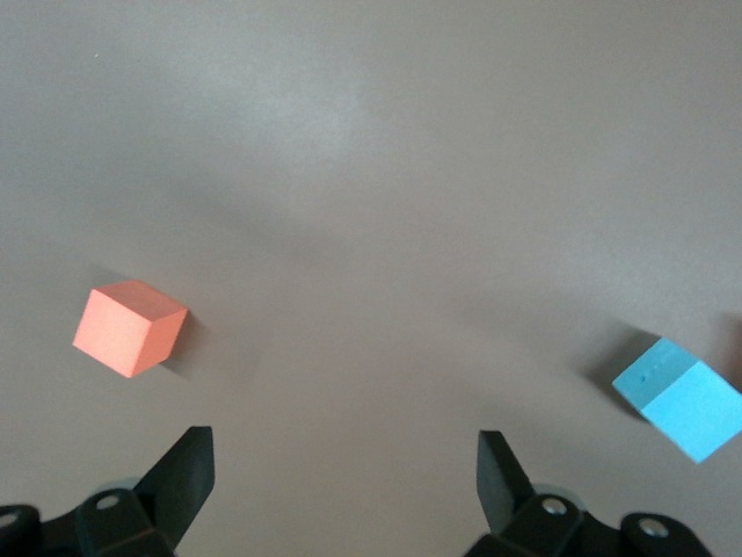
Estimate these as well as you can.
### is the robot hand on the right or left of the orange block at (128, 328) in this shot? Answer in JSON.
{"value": "right"}

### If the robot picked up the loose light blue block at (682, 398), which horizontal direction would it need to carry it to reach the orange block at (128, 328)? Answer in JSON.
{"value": "left"}

